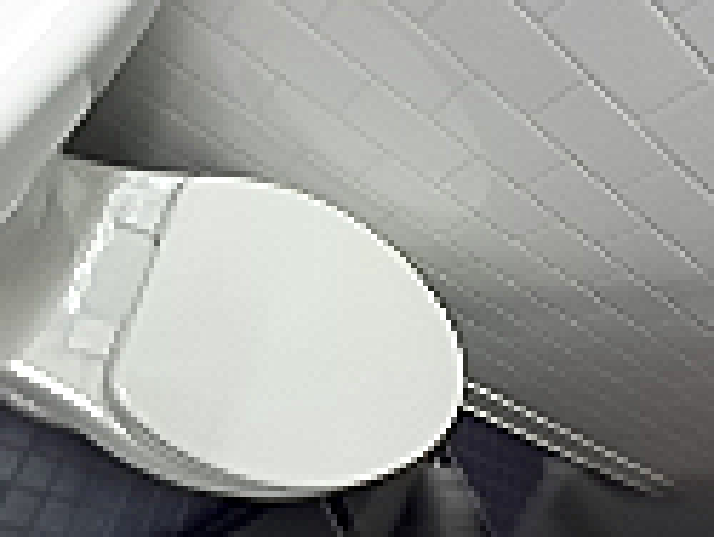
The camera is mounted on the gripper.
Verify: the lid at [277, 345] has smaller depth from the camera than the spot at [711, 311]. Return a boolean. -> True
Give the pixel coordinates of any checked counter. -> No checked counter in view
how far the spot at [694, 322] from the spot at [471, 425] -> About 0.682 metres
